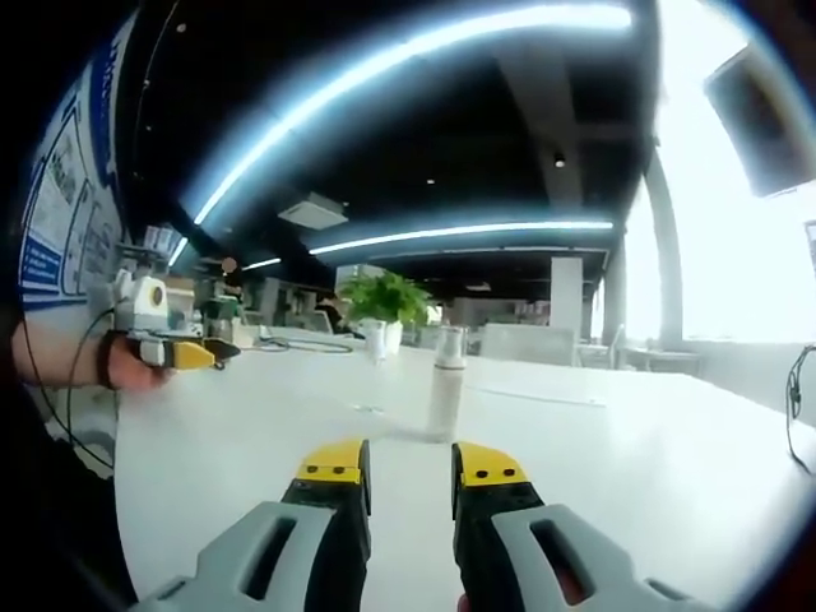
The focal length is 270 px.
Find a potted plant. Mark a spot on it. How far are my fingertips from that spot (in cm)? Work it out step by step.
Where the fingertips would meet: at (443, 425), depth ≈ 12.8 cm
Potted plant: at (389, 298), depth ≈ 96.8 cm
Forward = object depth - fingertip depth = 96.8 - 12.8 = 84.0 cm
Right of the fingertips ≈ -12.4 cm
Down from the fingertips ≈ -11.3 cm
Total distance = √(forward² + right² + down²) = √(84.0² + (-12.4)² + (-11.3)²) = 85.7 cm
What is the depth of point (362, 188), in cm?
332.2
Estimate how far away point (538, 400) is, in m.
0.458
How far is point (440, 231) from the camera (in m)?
4.253
